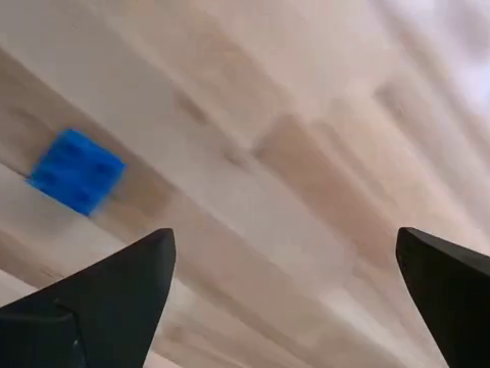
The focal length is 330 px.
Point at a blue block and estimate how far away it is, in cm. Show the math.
Position in the image: (79, 170)
Opposite edges: (59, 200), (96, 144)
Span in pixels = √((96 − 59)² + (200 − 144)²) = 67 px
True span ≈ 3.2 cm
Depth = focal length × true span / span in pixels = 330 × 3.2 / 67 = 15.8 cm
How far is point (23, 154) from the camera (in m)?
0.16
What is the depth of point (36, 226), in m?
0.17
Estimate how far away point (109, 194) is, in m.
0.18
